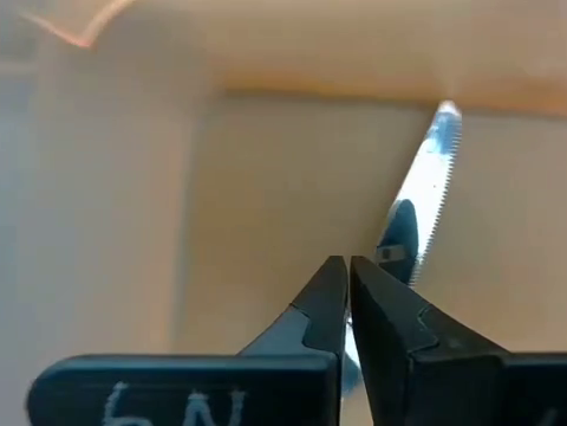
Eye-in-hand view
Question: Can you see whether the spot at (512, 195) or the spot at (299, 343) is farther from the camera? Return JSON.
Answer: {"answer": "spot at (512, 195)"}

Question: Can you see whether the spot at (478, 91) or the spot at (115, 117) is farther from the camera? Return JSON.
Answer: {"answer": "spot at (115, 117)"}

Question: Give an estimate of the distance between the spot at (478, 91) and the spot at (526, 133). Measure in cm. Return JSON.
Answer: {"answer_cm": 2.0}

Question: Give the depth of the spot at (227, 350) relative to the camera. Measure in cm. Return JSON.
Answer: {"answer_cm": 12.4}

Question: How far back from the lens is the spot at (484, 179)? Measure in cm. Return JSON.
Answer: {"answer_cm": 11.4}

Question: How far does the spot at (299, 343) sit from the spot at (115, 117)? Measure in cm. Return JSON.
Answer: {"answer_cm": 10.6}

